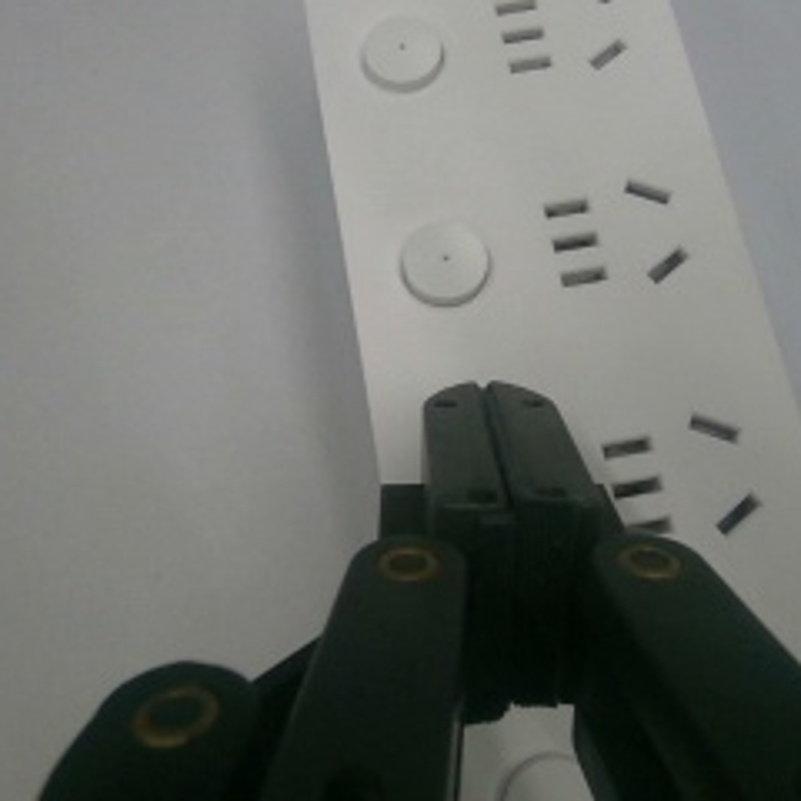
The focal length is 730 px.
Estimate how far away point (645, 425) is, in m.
0.113
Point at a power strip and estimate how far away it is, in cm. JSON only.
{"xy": [552, 275], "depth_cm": 12.0}
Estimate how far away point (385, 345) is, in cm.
11.8
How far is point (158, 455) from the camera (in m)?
0.147
